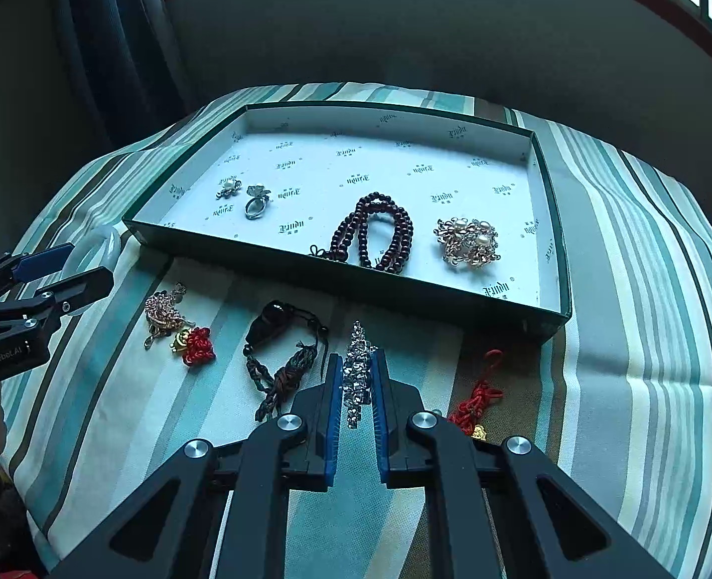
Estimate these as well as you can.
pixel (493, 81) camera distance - 52 cm
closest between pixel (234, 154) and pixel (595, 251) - pixel (595, 251)
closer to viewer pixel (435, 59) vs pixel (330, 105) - pixel (330, 105)
